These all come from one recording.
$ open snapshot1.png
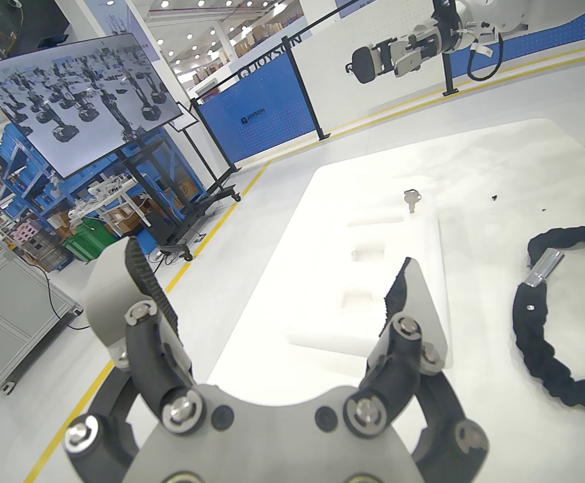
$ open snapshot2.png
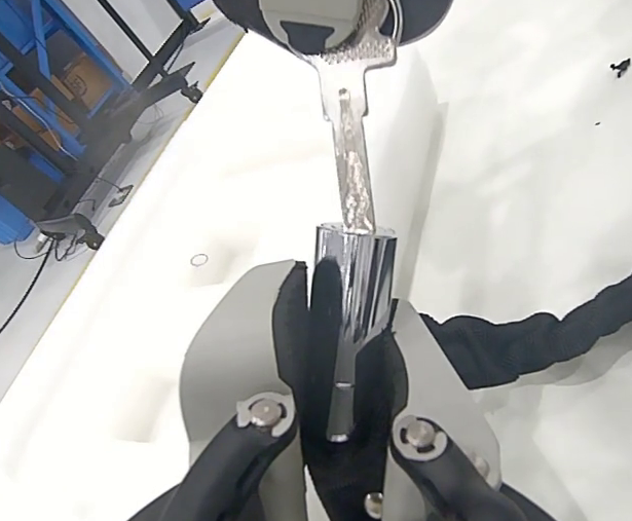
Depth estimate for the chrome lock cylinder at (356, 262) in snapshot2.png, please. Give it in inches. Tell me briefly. I'd estimate 4.5 inches.
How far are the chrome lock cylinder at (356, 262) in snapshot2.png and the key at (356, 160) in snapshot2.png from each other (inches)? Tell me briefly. Around 0.9 inches, point to point.
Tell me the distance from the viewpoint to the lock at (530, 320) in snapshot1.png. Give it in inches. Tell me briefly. Depth: 9.8 inches.
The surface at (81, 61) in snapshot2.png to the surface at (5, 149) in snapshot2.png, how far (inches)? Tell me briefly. 40.0 inches
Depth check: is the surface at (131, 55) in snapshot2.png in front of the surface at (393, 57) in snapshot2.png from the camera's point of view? no
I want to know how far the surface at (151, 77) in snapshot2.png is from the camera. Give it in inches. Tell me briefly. Close to 126.0 inches.
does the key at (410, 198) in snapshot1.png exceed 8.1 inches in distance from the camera yes
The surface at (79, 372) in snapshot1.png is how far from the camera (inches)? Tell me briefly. Around 60.2 inches.
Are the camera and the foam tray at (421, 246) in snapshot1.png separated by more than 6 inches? yes
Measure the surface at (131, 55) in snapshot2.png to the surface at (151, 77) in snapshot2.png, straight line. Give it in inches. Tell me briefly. Estimated: 9.3 inches.
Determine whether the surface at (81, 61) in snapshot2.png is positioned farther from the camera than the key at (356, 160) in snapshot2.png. yes
